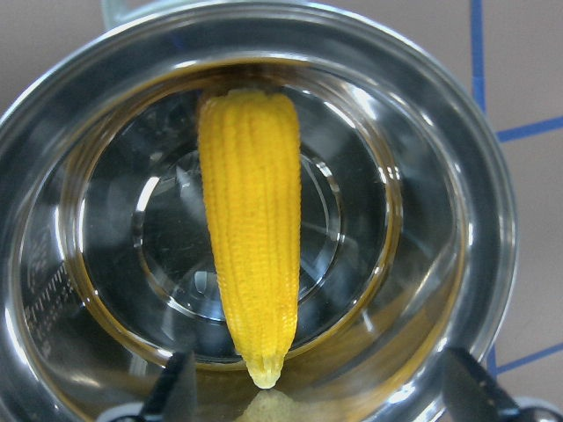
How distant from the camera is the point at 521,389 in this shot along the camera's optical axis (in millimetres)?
415

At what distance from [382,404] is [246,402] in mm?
83

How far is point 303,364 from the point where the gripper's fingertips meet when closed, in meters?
0.122

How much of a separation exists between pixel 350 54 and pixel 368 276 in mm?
170

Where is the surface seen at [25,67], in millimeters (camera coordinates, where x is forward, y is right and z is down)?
(241, -155, -85)

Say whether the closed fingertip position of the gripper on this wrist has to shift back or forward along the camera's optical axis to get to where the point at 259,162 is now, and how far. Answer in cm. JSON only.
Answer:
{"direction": "forward", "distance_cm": 2.9}

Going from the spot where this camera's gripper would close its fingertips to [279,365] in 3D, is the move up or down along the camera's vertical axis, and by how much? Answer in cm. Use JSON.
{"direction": "down", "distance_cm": 3.7}

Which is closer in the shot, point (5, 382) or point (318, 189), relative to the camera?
point (5, 382)

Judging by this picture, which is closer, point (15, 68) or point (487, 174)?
point (487, 174)

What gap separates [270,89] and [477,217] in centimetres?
11.8

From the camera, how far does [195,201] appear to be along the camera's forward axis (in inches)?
10.44

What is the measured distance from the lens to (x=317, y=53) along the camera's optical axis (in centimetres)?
14.8

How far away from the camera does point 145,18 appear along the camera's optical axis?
12.9cm

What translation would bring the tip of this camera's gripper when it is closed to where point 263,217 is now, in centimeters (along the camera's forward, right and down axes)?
(4.0, -2.3, -5.5)

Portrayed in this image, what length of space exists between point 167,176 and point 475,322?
195 millimetres

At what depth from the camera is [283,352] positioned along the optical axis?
0.244 metres

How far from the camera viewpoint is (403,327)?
246mm

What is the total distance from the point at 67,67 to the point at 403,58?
115mm

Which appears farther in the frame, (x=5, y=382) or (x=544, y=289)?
(x=544, y=289)

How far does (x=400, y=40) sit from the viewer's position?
5.76 inches

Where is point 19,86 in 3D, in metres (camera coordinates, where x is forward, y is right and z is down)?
(0.243, -0.160, -0.074)

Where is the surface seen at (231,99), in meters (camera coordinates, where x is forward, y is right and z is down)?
(0.187, -0.025, -0.051)

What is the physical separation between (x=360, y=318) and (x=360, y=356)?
0.090ft

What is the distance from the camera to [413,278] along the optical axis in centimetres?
25.1

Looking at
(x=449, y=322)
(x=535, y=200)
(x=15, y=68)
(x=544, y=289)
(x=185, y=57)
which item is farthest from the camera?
(x=544, y=289)

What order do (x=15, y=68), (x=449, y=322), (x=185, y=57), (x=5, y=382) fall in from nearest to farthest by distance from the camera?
(x=185, y=57)
(x=5, y=382)
(x=449, y=322)
(x=15, y=68)

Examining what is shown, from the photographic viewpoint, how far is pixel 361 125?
0.238m
